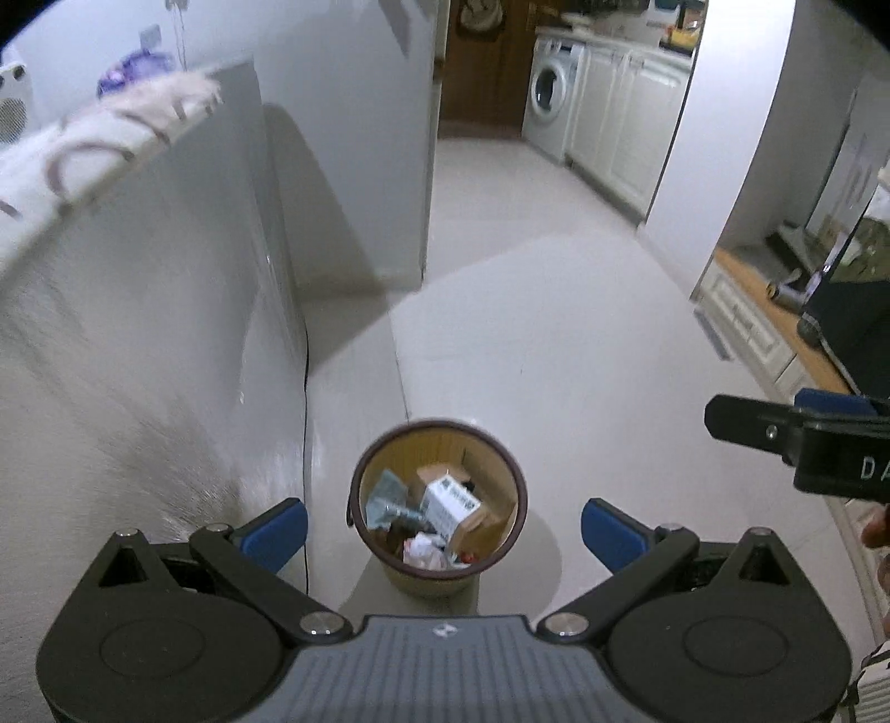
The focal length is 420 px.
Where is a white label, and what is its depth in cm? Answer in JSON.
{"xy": [446, 503], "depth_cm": 57.3}
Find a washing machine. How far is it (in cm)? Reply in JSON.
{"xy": [548, 104], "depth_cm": 204.0}
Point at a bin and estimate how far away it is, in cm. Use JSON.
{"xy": [412, 445], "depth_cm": 64.2}
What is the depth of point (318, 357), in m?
1.047
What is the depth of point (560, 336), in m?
1.165
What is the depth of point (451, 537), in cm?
56.6
